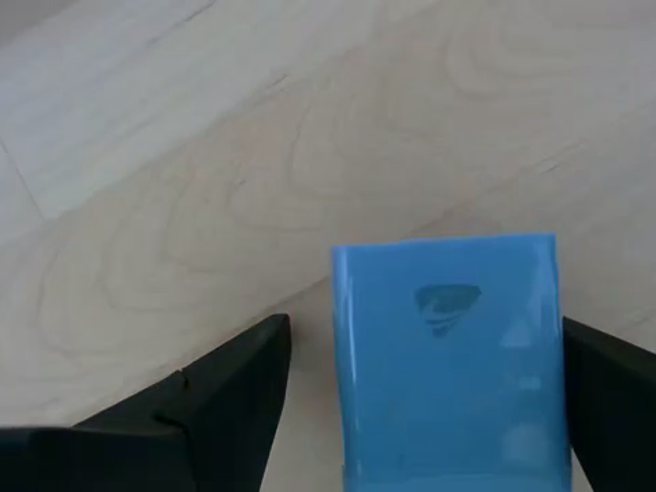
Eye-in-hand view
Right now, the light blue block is 0.027 metres from the gripper tips.
